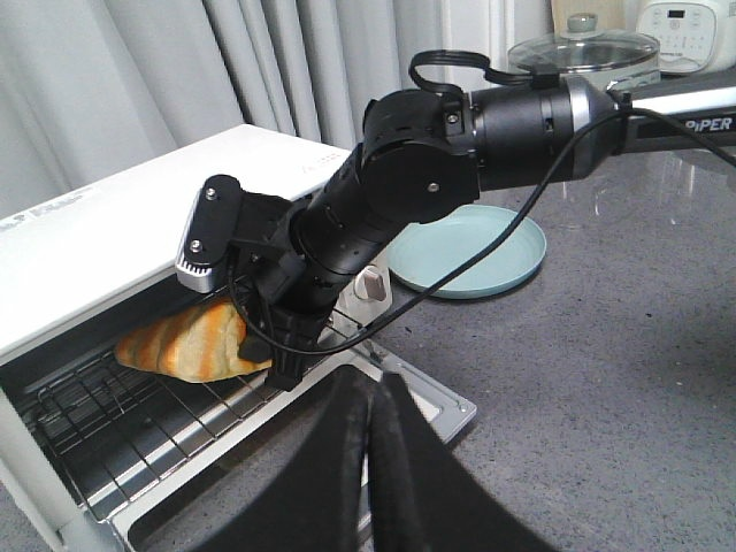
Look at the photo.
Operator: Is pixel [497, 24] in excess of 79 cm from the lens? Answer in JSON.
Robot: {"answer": true}
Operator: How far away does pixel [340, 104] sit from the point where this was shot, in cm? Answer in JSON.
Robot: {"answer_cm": 82.7}
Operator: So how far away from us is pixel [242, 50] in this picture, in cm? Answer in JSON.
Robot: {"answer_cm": 68.9}
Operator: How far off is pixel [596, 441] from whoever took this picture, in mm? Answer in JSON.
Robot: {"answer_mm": 461}
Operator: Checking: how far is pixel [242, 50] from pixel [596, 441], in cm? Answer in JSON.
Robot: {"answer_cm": 56.8}
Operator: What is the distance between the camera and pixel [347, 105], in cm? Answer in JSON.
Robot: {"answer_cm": 84.0}
